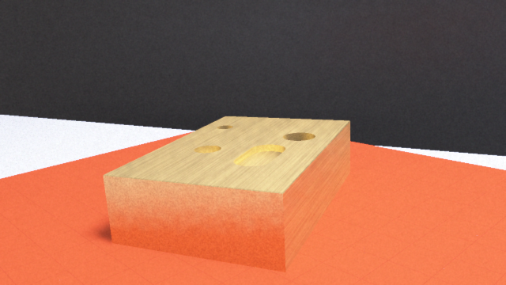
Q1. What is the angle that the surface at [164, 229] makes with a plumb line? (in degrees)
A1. around 0°

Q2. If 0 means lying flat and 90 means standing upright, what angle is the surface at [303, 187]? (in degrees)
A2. around 90°

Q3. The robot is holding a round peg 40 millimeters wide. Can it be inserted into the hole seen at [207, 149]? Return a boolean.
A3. false

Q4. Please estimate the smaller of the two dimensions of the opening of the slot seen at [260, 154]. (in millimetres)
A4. around 26 millimeters

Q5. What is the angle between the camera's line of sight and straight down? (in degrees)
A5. around 75°

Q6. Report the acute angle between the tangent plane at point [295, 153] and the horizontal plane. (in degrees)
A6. around 0°

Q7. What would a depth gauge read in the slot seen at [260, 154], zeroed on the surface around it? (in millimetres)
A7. around 5 millimeters

